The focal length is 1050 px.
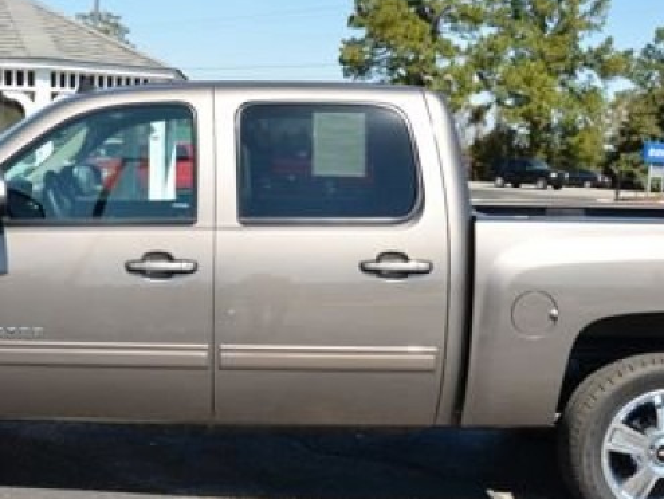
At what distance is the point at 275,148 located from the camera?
4463mm

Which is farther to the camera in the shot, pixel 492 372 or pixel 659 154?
pixel 659 154

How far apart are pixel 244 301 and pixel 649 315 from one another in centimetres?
173

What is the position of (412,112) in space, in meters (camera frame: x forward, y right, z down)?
(4.52, 0.33, -0.58)

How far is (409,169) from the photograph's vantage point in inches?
175

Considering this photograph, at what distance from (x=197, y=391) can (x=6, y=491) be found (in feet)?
3.87

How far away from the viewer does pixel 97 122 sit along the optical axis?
4482 millimetres

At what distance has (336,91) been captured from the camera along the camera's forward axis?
453 centimetres

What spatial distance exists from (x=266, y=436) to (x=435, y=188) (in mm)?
2119

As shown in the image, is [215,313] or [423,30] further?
[423,30]

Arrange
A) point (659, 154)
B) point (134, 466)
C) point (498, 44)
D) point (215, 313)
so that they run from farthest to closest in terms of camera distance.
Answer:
1. point (498, 44)
2. point (659, 154)
3. point (134, 466)
4. point (215, 313)

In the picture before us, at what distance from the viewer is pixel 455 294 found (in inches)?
170

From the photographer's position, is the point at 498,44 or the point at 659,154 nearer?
the point at 659,154

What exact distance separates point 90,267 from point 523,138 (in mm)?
48728

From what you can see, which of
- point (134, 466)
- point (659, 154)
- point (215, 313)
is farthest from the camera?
point (659, 154)

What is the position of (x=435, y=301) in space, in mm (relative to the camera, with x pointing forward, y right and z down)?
(4309, 415, 211)

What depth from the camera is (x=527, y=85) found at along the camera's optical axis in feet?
161

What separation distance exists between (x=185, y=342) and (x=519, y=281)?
1376 millimetres

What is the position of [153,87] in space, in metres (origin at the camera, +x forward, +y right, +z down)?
(4.55, -0.77, -0.70)

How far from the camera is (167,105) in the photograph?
4471mm

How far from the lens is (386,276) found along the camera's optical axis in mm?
4278

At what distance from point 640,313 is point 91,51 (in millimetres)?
12729

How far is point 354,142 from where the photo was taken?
14.7 ft
